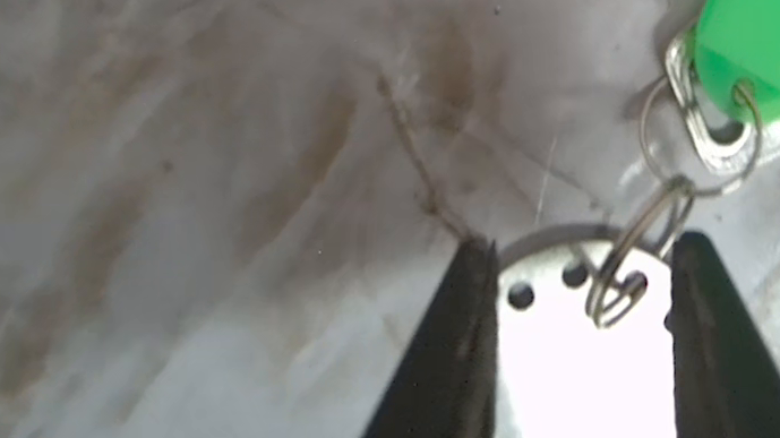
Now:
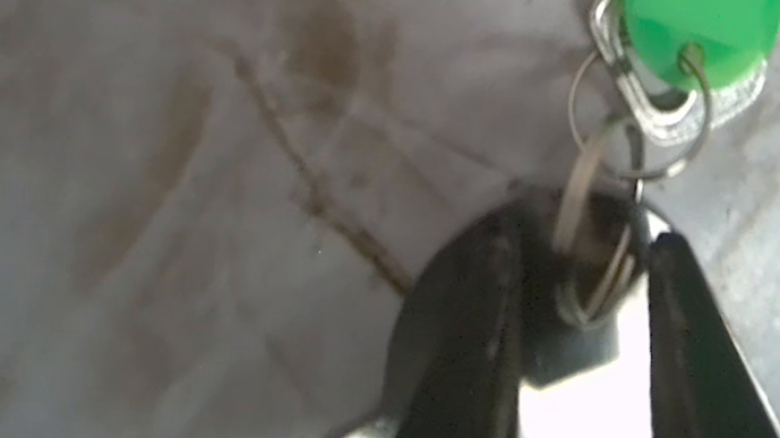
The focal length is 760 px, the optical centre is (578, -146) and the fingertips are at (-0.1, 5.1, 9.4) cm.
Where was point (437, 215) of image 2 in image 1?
[529, 223]
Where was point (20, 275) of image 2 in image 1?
[196, 242]
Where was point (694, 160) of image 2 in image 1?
[745, 188]
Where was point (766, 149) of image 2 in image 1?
out of view
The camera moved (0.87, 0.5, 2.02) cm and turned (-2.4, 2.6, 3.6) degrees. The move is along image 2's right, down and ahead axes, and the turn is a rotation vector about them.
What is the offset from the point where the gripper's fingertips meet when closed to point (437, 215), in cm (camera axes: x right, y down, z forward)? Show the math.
In image 1: (529, 223)
Lens distortion: small
Without the rotation = (529, 223) rotated by (2.4, -2.6, -3.6) degrees = (517, 189)
Parallax in x = 517 - 437 = 80 px
Pixels from centre = 517 - 578 = -61 px
Depth = (focal length × move right - pixels from centre × move ahead) / parallax = (760 × 0.87 - (-61) × 2.02) / 80 = (661.2 - (-123.22)) / 80 = 784.42 / 80 = 9.8 cm
Right of the camera ≈ -1.8 cm
Down from the camera ≈ 4.3 cm
From the fingertips = (right, down, depth) - fingertips = (-1.8, 4.3, 9.8) - (-0.1, 5.1, 9.4) = (-1.7, -0.8, 0.4) cm
Between the fingers? maybe
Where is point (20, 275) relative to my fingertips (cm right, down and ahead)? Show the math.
In image 1: (196, 242)
Lens distortion: small
Without the rotation = (196, 242) rotated by (2.4, -2.6, -3.6) degrees = (185, 235)
Parallax in x = 185 - 20 = 165 px
Pixels from centre = 185 - 578 = -393 px
Depth = (focal length × move right - pixels from centre × move ahead) / parallax = (760 × 0.87 - (-393) × 2.02) / 165 = (661.2 - (-793.86)) / 165 = 1455.06 / 165 = 8.8 cm
Right of the camera ≈ -6.5 cm
Down from the camera ≈ 4.6 cm
From the fingertips = (right, down, depth) - fingertips = (-6.5, 4.6, 8.8) - (-0.1, 5.1, 9.4) = (-6.4, -0.5, -0.6) cm
Between the fingers? no
